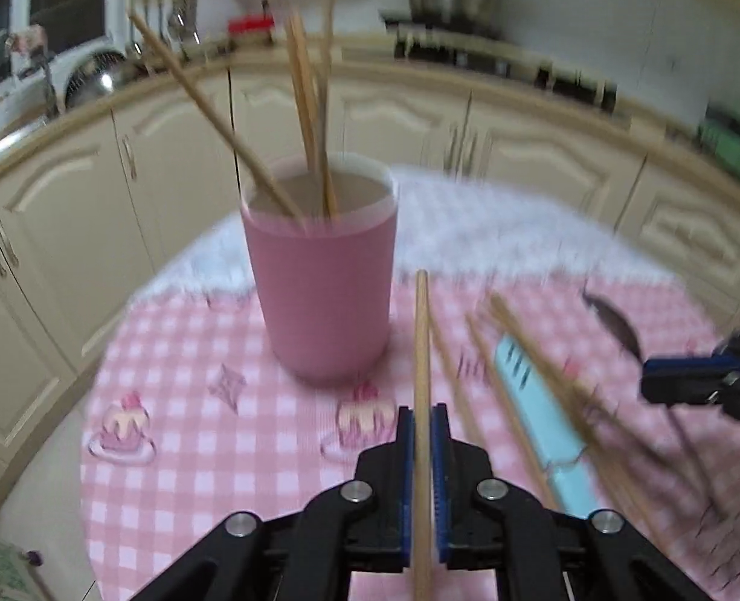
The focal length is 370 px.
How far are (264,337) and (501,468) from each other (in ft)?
0.570

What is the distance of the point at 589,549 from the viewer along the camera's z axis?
5.4 centimetres

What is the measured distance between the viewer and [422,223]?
1.175ft

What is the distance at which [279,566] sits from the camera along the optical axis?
0.210 feet

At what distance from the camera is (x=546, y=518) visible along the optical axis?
6.2 centimetres

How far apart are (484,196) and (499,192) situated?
2.6 cm

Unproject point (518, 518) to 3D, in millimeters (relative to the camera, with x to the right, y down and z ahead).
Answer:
(30, 46, 64)

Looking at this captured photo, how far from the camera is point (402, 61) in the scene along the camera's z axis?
797 millimetres

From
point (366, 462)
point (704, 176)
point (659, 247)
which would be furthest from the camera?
point (659, 247)

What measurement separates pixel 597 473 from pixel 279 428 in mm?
191

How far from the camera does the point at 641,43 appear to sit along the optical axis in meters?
0.744

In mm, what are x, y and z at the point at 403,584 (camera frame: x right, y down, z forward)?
(12, 134, 138)

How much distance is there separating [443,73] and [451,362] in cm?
73.8

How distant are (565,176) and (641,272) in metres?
0.473

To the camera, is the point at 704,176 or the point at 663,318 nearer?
the point at 663,318

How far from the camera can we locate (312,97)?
19.4 cm

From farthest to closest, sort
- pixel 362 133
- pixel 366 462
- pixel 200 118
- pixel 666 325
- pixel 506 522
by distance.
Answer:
pixel 200 118
pixel 362 133
pixel 666 325
pixel 366 462
pixel 506 522

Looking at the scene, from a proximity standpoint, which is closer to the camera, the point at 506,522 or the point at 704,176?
the point at 506,522

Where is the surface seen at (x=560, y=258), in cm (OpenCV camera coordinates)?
(18.2, -4.3, 32.3)

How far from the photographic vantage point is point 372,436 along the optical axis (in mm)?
200

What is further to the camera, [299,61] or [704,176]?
[704,176]

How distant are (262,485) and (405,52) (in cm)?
111.6

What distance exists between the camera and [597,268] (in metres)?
0.319
